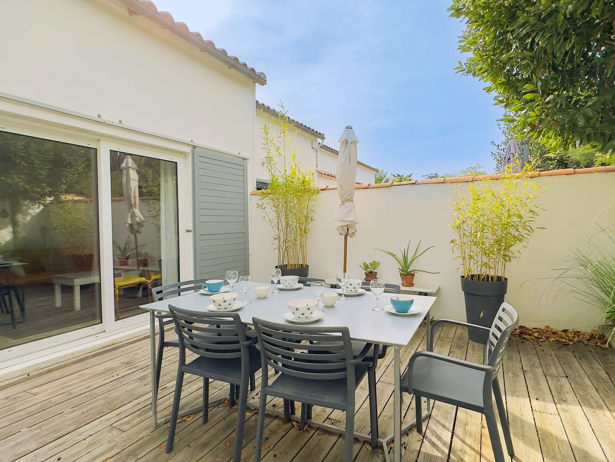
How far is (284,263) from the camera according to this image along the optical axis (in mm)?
4881

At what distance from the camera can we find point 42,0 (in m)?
3.08

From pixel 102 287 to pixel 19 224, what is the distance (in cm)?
90

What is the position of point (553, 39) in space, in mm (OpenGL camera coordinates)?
(1570, 1221, -1888)

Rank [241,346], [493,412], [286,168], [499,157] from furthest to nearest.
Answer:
1. [499,157]
2. [286,168]
3. [241,346]
4. [493,412]

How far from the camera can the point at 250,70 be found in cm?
498

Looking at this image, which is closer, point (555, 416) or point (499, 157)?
point (555, 416)

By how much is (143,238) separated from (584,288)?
16.2ft

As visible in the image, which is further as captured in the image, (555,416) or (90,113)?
(90,113)

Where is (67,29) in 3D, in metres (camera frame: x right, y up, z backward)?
(-2.22, 1.89, -3.25)

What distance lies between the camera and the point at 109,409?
2.38m

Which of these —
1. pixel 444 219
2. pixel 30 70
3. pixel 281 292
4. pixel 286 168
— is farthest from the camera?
pixel 286 168

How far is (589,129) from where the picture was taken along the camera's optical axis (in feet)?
7.15

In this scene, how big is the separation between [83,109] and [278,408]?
331cm

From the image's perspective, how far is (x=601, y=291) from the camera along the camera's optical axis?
2660 mm

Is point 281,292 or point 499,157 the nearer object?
point 281,292

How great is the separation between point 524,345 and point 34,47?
17.5 ft

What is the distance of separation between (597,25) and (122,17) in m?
4.34

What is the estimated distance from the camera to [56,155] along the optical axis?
10.8 feet

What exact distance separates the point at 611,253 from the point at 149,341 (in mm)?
4971

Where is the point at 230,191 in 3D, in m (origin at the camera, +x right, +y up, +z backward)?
(-1.11, 0.59, -4.89)

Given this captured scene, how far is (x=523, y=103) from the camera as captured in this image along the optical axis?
2353 mm

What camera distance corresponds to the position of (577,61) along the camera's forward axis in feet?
6.31
